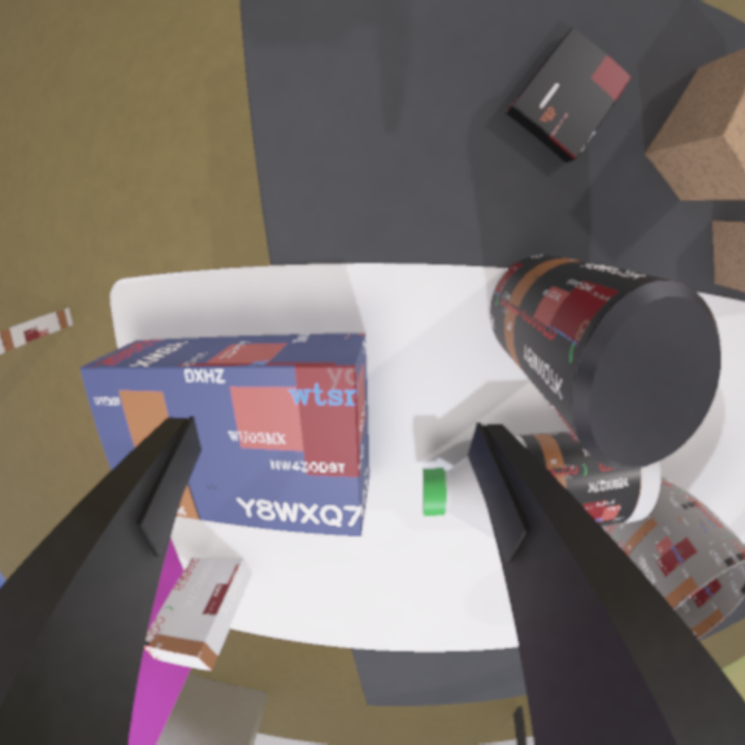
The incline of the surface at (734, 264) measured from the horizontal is 90 degrees.
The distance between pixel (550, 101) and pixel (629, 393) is 16.4 centimeters.
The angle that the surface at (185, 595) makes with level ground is 90 degrees.
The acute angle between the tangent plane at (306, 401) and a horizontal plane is 0 degrees.
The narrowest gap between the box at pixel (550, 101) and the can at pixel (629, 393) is 5.8 centimeters.
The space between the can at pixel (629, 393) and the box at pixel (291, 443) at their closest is 7.3 centimeters.
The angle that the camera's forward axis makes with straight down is 20 degrees.
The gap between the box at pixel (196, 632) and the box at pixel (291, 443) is 10.0 centimeters.
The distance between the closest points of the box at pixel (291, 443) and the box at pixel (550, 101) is 15.5 centimeters.
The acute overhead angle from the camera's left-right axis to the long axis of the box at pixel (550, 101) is 55 degrees.
